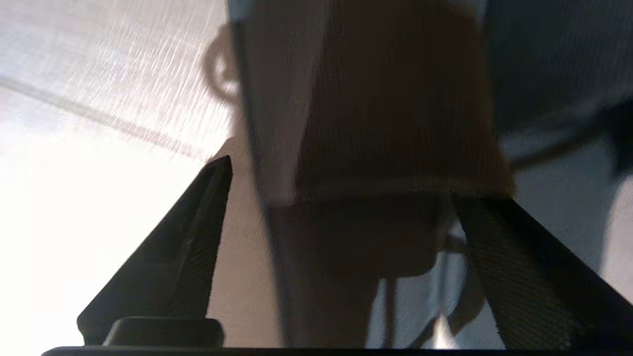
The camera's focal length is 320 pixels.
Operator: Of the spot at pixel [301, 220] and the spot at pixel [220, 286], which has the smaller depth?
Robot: The closer one is the spot at pixel [301, 220].
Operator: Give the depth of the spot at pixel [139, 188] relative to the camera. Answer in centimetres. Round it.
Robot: It's about 15 cm away.
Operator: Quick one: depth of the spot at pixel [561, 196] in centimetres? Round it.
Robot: Its depth is about 14 cm.
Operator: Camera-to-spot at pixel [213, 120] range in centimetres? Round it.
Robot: Around 14 cm.
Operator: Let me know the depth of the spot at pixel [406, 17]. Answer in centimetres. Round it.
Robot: About 12 cm from the camera.
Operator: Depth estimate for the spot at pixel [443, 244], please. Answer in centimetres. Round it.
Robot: Around 14 cm.
